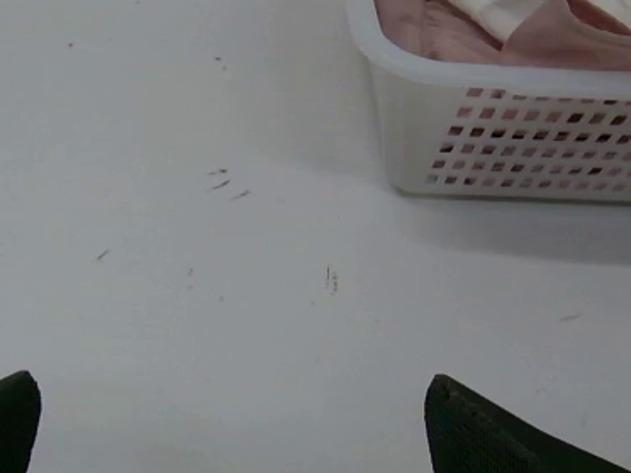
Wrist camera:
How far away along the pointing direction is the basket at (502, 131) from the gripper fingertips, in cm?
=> 18.5cm
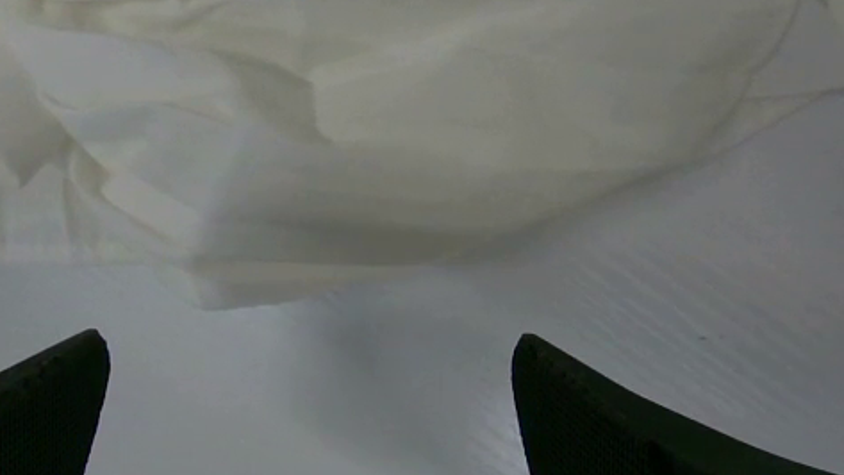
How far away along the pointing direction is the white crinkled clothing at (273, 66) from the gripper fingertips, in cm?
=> 5.3cm
